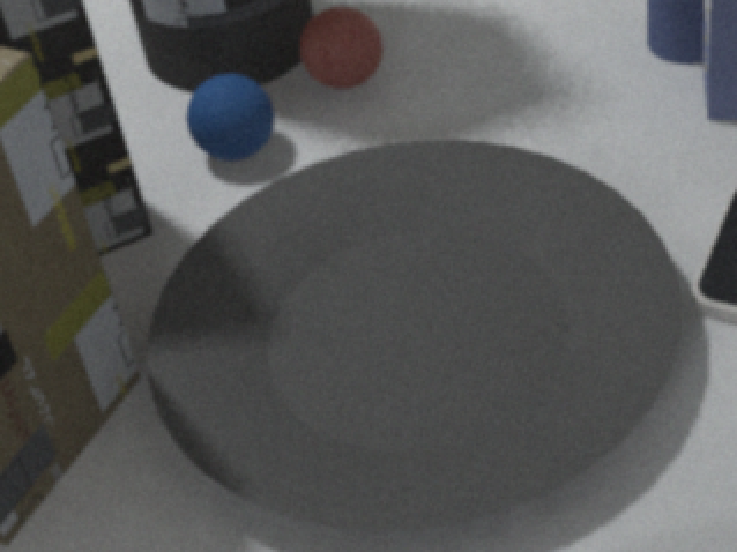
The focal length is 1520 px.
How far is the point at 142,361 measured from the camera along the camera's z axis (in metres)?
0.628

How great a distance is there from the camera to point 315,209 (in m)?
0.663

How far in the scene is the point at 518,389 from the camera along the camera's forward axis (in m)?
0.585

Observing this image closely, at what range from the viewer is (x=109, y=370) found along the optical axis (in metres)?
0.600

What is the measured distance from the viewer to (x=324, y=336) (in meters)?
0.619

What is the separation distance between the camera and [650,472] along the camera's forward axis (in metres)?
0.553

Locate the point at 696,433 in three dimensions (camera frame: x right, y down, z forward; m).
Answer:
(0.122, 0.059, 0.563)

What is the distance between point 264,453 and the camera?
0.569 m

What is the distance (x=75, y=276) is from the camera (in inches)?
22.21

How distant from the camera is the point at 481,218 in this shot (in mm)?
652
